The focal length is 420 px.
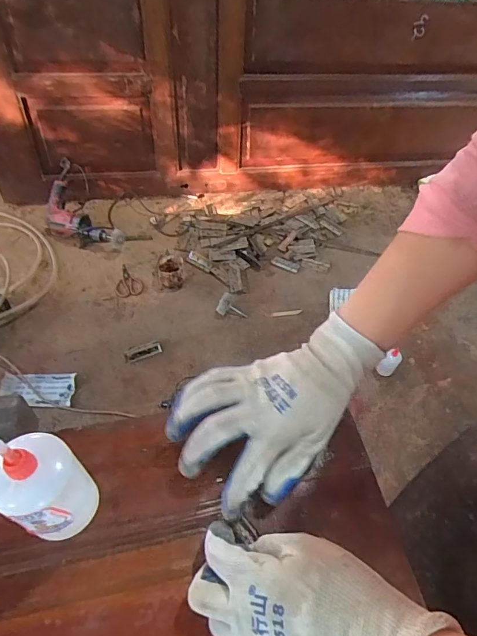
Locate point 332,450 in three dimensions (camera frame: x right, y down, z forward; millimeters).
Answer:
(86, 122, 378)

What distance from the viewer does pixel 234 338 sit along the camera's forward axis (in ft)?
4.54

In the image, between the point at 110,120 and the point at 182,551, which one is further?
the point at 110,120

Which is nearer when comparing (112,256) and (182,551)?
(182,551)

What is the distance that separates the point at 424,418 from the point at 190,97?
4.654 ft

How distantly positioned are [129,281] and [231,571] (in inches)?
53.56

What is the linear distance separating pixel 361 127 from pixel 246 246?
0.72 meters

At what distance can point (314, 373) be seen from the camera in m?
0.35

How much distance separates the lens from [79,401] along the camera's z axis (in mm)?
1221

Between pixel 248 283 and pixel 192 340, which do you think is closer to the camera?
pixel 192 340

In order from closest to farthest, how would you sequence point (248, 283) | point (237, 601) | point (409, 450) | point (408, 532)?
point (237, 601) < point (408, 532) < point (409, 450) < point (248, 283)

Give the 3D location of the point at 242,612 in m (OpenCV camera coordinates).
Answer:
(0.003, 0.187, 0.259)

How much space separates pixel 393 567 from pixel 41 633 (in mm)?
264

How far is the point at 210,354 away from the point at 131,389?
265 millimetres

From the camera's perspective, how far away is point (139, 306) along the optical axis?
1.47 meters

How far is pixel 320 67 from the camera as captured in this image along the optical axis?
64.18 inches

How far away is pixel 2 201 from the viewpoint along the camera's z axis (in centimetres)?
183.1

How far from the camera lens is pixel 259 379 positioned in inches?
13.96

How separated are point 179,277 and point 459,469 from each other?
45.37 inches

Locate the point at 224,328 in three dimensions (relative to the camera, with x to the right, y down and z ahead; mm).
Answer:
(-43, 37, 1402)

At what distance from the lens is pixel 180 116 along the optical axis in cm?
167.6

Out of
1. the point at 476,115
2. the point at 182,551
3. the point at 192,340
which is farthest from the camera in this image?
the point at 476,115

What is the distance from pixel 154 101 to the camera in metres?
1.64
